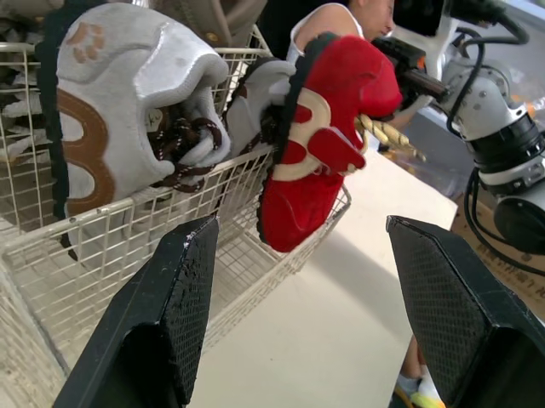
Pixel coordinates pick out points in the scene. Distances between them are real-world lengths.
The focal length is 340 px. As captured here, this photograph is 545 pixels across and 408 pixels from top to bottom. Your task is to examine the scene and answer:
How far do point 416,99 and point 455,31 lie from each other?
6.8 cm

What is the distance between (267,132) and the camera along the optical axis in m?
0.236

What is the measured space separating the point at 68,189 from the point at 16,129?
0.064 meters

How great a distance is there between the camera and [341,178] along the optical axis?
0.229 m

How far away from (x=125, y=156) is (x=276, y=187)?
0.111m

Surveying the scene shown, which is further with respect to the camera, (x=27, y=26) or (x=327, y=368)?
(x=327, y=368)

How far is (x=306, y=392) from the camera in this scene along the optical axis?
0.906ft

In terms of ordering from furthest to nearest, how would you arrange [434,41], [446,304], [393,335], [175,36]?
[393,335] → [434,41] → [175,36] → [446,304]

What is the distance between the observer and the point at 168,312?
0.198 ft

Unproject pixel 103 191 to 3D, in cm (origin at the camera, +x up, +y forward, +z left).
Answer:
(0.4, 14.9, 7.6)

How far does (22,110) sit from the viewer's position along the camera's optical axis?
17.2cm

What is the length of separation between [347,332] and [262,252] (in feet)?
0.396

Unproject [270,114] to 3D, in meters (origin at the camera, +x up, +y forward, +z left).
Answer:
(0.062, 0.241, 0.002)

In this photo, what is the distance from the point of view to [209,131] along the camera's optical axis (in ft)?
0.547

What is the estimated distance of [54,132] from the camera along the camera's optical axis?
144 mm

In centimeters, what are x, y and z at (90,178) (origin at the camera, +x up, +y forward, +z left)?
(1.0, 14.7, 8.0)

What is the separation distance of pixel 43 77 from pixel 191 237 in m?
0.112

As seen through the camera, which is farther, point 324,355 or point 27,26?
point 324,355

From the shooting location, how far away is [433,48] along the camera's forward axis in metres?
0.263

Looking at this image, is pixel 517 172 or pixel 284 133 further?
pixel 517 172

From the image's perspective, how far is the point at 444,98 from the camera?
300mm

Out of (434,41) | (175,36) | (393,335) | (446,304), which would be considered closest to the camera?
(446,304)

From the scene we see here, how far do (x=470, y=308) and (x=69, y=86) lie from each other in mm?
154
